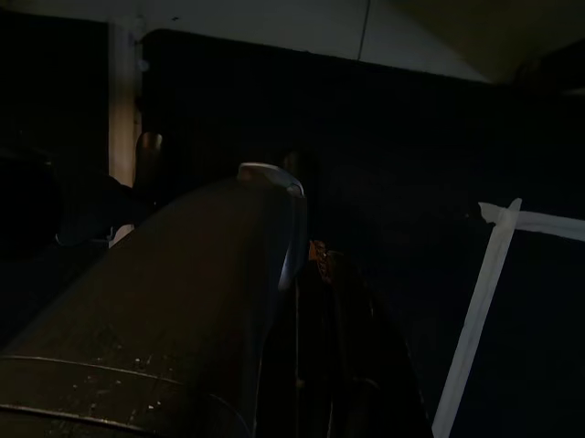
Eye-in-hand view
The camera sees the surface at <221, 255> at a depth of twelve centimetres.
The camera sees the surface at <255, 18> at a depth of fifty-nine centimetres.
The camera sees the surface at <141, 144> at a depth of sixty-three centimetres.
